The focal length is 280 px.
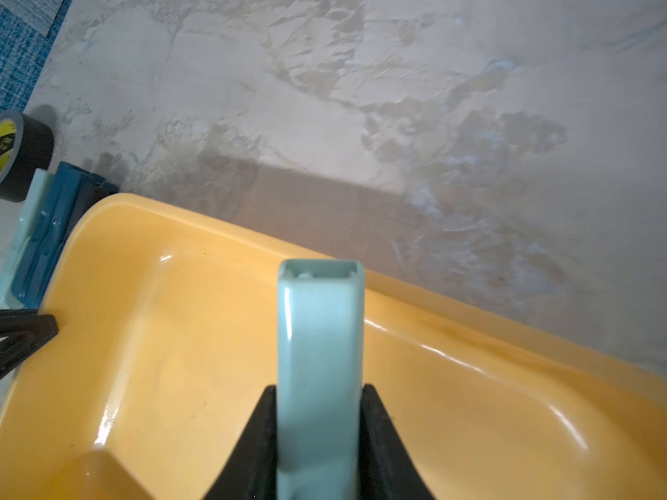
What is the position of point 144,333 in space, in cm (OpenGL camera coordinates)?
(-16.8, -6.9, -24.0)

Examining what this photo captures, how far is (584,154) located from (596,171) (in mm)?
11

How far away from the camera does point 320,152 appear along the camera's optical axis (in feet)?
0.75

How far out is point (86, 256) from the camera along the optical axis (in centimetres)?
20.3

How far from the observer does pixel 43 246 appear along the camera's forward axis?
26.4cm

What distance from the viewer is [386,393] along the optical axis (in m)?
0.18

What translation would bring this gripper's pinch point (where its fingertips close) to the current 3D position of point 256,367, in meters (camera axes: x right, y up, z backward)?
(-0.053, -0.032, -0.111)

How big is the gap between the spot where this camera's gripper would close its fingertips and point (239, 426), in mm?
144

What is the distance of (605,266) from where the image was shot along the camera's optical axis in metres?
0.16

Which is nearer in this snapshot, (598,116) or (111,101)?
(598,116)

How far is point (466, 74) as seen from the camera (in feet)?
0.67

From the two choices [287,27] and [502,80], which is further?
[287,27]

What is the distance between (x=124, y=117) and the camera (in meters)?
0.31

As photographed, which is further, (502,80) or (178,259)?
(178,259)

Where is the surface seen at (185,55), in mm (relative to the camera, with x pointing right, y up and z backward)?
(-165, 201, -300)

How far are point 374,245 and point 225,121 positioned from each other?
0.612 ft

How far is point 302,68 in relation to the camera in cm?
25.0

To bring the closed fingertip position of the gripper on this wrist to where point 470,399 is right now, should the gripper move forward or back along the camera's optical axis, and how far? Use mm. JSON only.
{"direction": "forward", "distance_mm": 73}

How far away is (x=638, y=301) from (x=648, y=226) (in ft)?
0.13

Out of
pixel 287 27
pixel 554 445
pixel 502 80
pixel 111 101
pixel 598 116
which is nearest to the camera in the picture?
pixel 554 445

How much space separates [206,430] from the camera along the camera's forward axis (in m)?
0.21

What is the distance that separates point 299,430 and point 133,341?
23.8cm

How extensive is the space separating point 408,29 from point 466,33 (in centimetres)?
4.4

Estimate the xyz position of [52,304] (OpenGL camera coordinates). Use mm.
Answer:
(-205, -37, -193)

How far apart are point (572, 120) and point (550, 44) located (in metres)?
0.05

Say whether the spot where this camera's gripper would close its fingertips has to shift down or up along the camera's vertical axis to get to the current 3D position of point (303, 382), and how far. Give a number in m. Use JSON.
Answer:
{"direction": "up", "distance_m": 0.017}

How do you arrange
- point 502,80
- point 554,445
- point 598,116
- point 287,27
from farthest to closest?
point 287,27, point 502,80, point 598,116, point 554,445
